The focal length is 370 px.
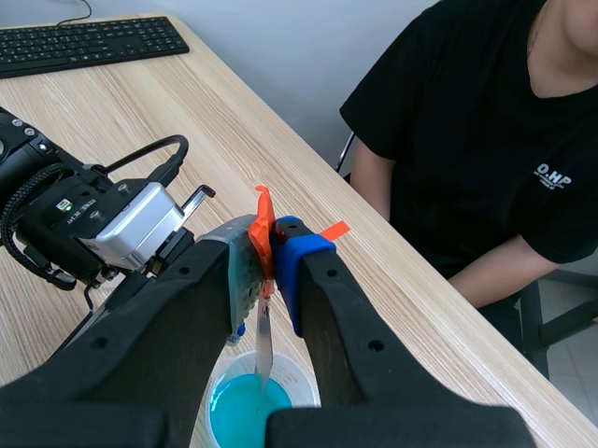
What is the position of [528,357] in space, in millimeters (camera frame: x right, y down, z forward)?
(738, 448, 1189)

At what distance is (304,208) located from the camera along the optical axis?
556mm

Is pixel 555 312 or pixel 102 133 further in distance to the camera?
pixel 555 312

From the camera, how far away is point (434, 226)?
673 millimetres

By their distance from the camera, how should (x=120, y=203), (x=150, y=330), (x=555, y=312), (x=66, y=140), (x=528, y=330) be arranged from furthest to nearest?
(x=555, y=312), (x=528, y=330), (x=66, y=140), (x=120, y=203), (x=150, y=330)

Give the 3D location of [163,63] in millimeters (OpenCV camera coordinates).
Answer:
(-270, -304, 692)

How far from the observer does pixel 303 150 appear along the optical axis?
2.077 feet

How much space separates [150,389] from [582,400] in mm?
1620

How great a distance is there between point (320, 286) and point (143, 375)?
40 mm

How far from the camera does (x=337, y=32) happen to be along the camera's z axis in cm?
81.8

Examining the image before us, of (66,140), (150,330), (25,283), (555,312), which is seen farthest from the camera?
(555,312)

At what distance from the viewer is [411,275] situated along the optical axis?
20.69 inches

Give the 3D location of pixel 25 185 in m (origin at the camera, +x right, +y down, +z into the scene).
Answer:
(-0.179, -0.024, 0.232)

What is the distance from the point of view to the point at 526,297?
1352 millimetres

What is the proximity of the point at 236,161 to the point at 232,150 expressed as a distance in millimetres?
24

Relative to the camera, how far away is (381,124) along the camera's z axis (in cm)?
62.3

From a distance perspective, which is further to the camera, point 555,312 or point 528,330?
point 555,312

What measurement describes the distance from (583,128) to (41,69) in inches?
32.70

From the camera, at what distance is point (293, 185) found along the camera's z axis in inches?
22.83

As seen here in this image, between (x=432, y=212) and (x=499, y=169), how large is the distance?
13.9 centimetres

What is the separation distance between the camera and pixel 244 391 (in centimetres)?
36.4

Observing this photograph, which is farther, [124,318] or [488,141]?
[488,141]

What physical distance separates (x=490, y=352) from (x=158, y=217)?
46.2 cm
